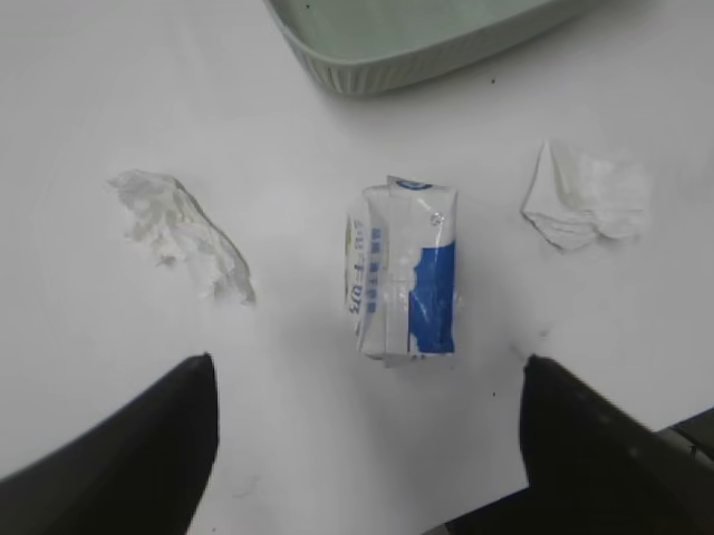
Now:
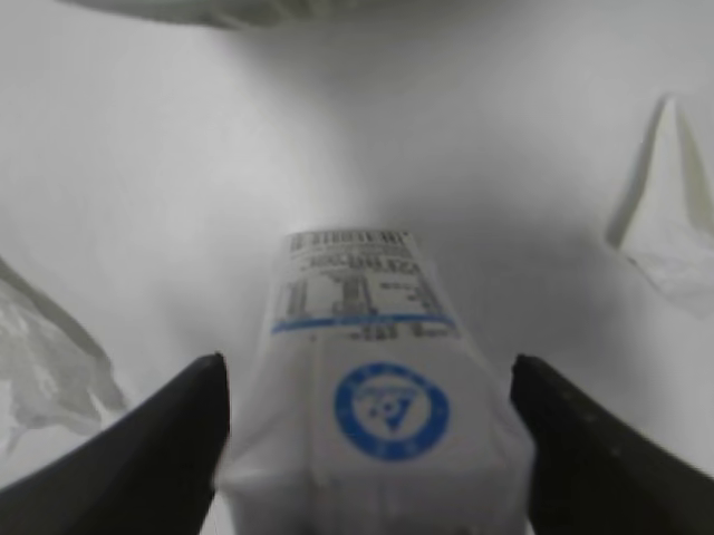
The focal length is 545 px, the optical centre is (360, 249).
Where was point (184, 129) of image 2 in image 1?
[303, 148]
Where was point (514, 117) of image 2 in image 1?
[469, 149]
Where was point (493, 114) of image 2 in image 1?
[458, 147]
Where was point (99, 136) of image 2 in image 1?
[261, 150]
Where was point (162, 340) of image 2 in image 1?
[278, 260]
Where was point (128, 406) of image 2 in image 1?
[257, 300]
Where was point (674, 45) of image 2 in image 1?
[547, 117]
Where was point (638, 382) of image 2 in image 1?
[545, 300]
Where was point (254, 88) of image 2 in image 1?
[339, 130]
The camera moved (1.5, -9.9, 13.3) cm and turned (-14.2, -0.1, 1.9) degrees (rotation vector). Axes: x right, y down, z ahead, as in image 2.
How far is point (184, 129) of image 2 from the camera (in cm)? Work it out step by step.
In image 1: (303, 148)
Lens distortion: small
With the camera's turn undone = (303, 148) rotated by (14.2, 0.1, -1.9) degrees = (293, 1)
Disparity in y = 1 - 129 = -128 px
Pixels from centre = 1 - 249 = -248 px
Depth = (focal length * move down - pixels from centre * move ahead) / disparity = (545 * (-9.9) - (-248) * 13.3) / (-128) = (-5395.5 - (-3298.4)) / (-128) = -2097.1 / (-128) = 16.4 cm
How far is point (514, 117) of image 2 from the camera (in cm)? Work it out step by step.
In image 1: (469, 149)
Lens distortion: small
With the camera's turn undone = (469, 149) rotated by (14.2, 0.1, -1.9) degrees = (473, -5)
Disparity in y = -5 - 117 = -122 px
Pixels from centre = -5 - 249 = -254 px
Depth = (focal length * move down - pixels from centre * move ahead) / disparity = (545 * (-9.9) - (-254) * 13.3) / (-122) = (-5395.5 - (-3378.2)) / (-122) = -2017.3 / (-122) = 16.5 cm
